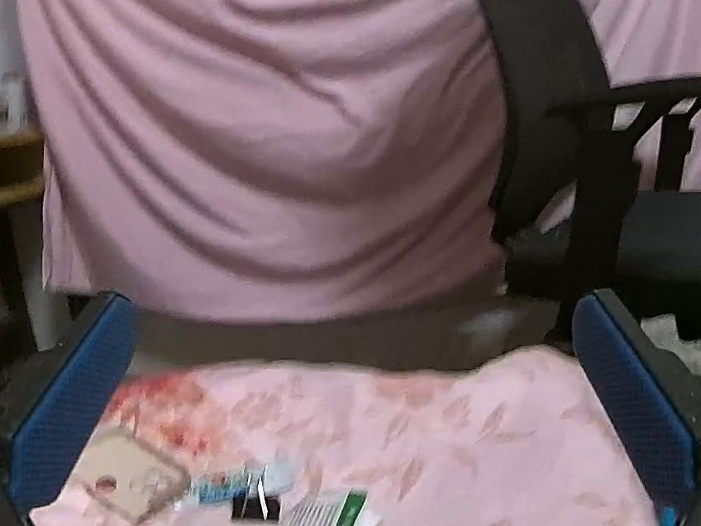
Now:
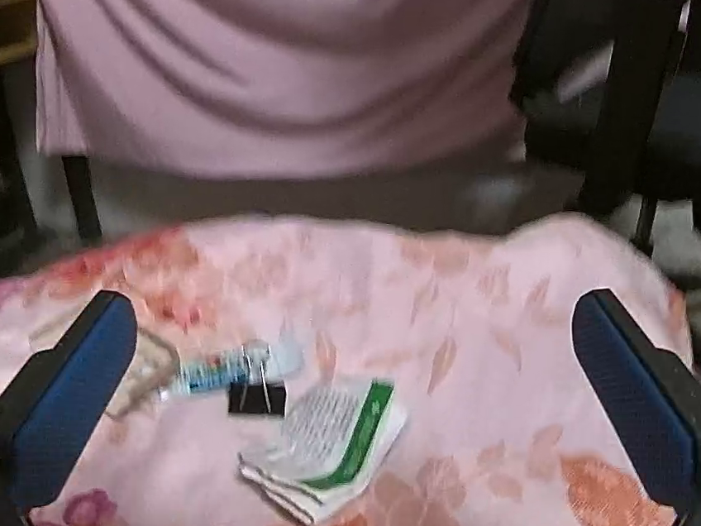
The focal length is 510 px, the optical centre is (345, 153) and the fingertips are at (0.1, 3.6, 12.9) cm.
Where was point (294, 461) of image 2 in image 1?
out of view
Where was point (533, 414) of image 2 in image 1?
[486, 512]
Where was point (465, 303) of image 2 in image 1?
[431, 429]
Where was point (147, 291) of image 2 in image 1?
[160, 423]
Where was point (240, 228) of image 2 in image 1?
[240, 372]
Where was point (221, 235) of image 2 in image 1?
[223, 378]
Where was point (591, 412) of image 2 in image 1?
[534, 508]
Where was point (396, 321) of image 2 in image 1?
[372, 446]
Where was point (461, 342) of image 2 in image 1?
[427, 460]
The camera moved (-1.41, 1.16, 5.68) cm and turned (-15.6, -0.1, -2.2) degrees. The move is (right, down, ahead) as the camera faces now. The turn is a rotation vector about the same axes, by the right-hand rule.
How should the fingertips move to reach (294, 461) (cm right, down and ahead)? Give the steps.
In image 1: out of view, so can't triangulate
Depth by eye ~ 17.4 cm
Right of the camera ~ -2.0 cm
Down from the camera ~ 12.2 cm
From the fingertips = (right, down, depth) - fingertips = (-2.0, 12.2, 17.4) - (0.1, 3.6, 12.9) = (-2.1, 8.6, 4.5) cm
Between the fingers? no
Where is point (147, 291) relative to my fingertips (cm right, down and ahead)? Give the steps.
In image 1: (160, 423)
Lens distortion: too large to triangulate
Depth by eye ~ 27.1 cm
Right of the camera ~ -11.5 cm
Down from the camera ~ 8.0 cm
From the fingertips = (right, down, depth) - fingertips = (-11.5, 8.0, 27.1) - (0.1, 3.6, 12.9) = (-11.6, 4.4, 14.2) cm
Between the fingers? no
